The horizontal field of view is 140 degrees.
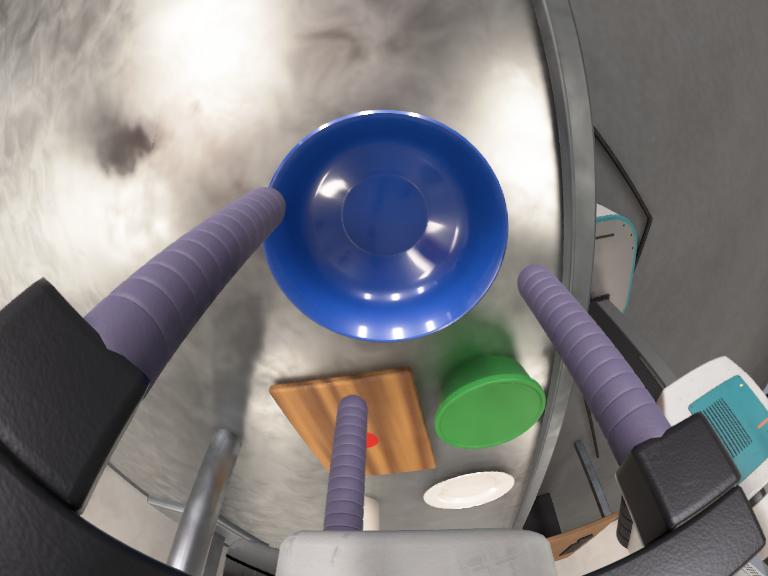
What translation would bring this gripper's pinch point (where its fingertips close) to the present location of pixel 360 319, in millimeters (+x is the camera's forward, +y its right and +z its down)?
(116, -20, 18)

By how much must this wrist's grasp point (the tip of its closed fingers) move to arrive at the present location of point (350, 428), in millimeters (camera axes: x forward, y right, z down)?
(4, -18, 62)

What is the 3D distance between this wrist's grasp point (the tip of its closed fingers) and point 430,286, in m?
0.132

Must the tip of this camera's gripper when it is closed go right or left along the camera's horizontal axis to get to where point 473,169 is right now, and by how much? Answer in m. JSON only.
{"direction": "right", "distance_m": 0.059}

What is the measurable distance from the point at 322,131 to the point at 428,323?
0.528 ft

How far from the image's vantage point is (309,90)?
0.688 feet

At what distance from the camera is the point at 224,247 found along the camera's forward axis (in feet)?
0.219

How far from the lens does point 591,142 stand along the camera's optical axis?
204 mm

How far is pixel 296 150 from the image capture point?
17.5 cm

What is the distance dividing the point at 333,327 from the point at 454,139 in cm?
16.1

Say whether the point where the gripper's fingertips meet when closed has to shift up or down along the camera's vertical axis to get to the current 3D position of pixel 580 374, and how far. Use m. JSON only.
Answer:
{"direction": "down", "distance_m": 0.018}

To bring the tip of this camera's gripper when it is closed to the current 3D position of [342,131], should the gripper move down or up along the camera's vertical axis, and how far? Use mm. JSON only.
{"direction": "up", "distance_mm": 108}

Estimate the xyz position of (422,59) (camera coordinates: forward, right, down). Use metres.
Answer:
(0.197, 0.030, -0.176)

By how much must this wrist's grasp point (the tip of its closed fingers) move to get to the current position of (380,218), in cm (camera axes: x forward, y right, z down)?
(11.6, -0.4, -6.5)

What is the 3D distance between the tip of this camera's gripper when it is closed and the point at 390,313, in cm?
12.4

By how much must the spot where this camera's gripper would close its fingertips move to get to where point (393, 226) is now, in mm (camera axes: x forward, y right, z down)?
(120, 7, -59)

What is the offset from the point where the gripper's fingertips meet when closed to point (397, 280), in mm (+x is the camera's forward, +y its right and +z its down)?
(134, 11, -14)

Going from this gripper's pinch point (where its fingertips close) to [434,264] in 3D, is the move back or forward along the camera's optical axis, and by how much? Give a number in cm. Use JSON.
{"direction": "forward", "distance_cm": 12.5}

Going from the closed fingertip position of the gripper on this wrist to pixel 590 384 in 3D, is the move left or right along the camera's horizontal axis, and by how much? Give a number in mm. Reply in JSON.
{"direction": "right", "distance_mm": 56}

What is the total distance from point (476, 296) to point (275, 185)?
0.162 meters
